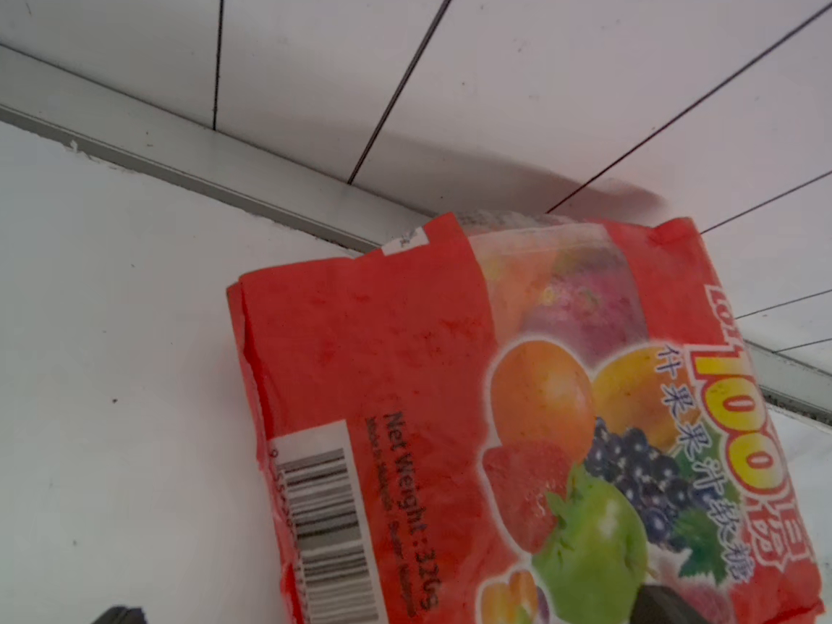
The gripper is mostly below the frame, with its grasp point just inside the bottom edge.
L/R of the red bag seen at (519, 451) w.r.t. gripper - Right.
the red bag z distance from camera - 127 mm.
